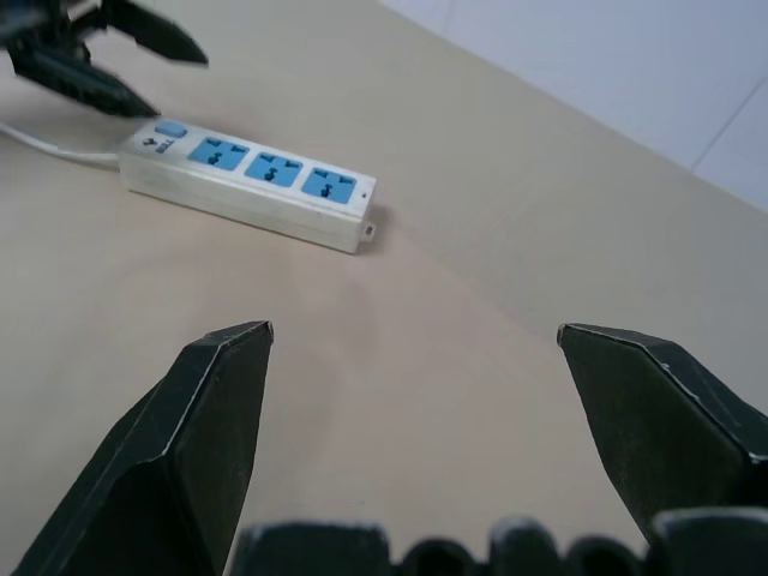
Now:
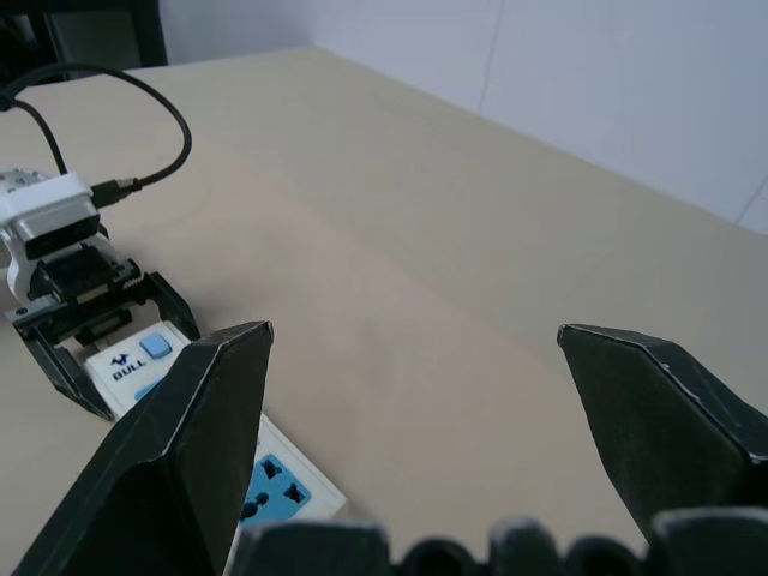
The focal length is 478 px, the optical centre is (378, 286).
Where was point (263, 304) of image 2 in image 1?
[170, 210]
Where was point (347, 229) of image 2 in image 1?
[279, 141]
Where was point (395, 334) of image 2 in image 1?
[318, 253]
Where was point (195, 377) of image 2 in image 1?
on the gripper
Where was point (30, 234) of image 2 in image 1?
out of view
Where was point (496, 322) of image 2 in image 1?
[431, 249]
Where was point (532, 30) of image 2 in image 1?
out of view
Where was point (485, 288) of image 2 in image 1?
[424, 214]
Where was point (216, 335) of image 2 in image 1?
on the gripper
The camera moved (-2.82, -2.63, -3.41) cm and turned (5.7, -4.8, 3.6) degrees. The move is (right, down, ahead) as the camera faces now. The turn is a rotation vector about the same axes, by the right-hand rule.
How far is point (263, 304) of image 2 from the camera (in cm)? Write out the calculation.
Match in image 1: (170, 210)
Lens distortion: small
Corrected for the turn = (170, 210) rotated by (-5.7, 4.8, -3.6) degrees = (215, 271)
Disparity in x = 215 - 263 = -48 px
Pixels from centre = 215 - 378 = -163 px
Depth = (focal length * move right - pixels from centre * move ahead) / disparity = (478 * (-2.82) - (-163) * (-3.41)) / (-48) = (-1347.96 - 555.83) / (-48) = -1903.79 / (-48) = 39.7 cm
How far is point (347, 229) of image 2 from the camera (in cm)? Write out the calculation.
Match in image 1: (279, 141)
Lens distortion: small
Corrected for the turn = (279, 141) rotated by (-5.7, 4.8, -3.6) degrees = (315, 198)
Disparity in x = 315 - 347 = -32 px
Pixels from centre = 315 - 378 = -63 px
Depth = (focal length * move right - pixels from centre * move ahead) / disparity = (478 * (-2.82) - (-63) * (-3.41)) / (-32) = (-1347.96 - 214.83) / (-32) = -1562.79 / (-32) = 48.8 cm
